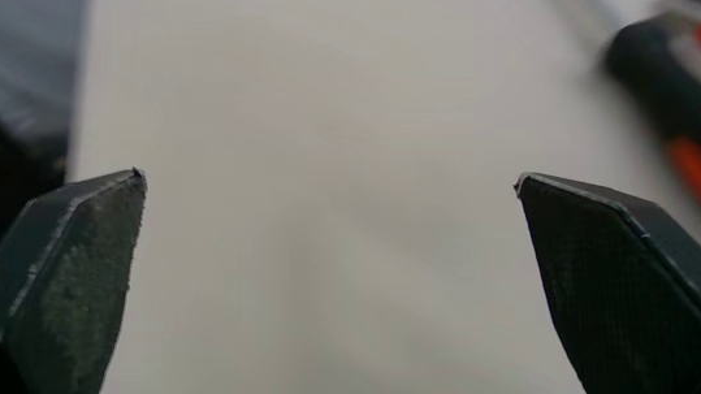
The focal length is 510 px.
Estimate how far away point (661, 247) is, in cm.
6.4
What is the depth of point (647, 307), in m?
0.064
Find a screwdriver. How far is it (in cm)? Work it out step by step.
Pixel: (684, 109)
Edge pixels: (603, 71), (663, 27)
Size in pixels = √((663 - 603)² + (71 - 27)²) = 74 px
Actual size ≈ 2.9 cm
Distance from the camera = focal length × actual size / size in pixels = 510 × 2.9 / 74 = 20.0 cm
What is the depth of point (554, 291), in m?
0.085
